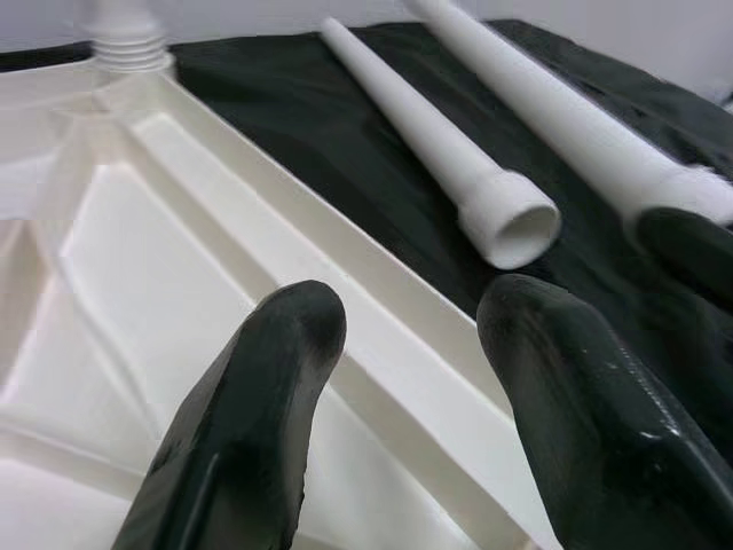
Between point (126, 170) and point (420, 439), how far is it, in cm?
Around 21.0cm
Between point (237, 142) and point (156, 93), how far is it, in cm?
Around 6.5cm
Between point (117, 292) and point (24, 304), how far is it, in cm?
Around 3.2cm
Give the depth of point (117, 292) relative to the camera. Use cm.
Around 19.1cm
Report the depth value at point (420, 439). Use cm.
Around 15.5cm
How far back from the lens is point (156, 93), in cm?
Around 27.2cm
